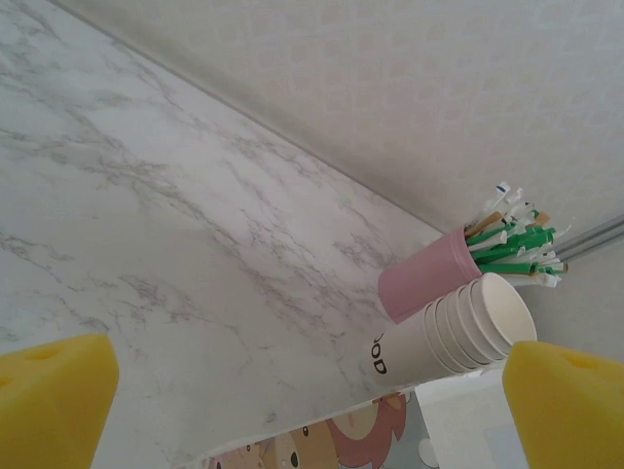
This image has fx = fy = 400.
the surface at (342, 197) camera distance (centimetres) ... 68.2
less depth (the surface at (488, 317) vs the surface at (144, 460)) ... surface at (144, 460)
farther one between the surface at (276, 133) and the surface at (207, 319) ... surface at (276, 133)
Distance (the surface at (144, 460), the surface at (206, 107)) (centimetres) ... 45.0
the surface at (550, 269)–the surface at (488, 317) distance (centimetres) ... 15.4
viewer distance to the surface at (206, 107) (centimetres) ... 57.8
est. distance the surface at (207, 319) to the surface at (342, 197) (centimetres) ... 34.8
